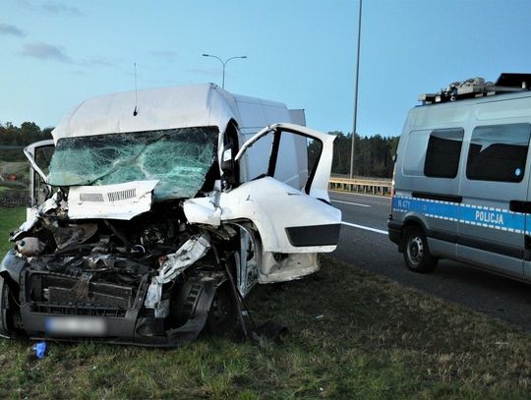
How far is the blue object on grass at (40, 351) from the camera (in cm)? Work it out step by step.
Edges: (40, 341), (40, 359)
True size ≈ 14.2 cm
Size in the image = 359 − 341 = 18 px
Focal length ≈ 550 px
Distance from the camera = focal length × true size ÷ size in the image = 550 × 14.2 ÷ 18 = 433.9 cm
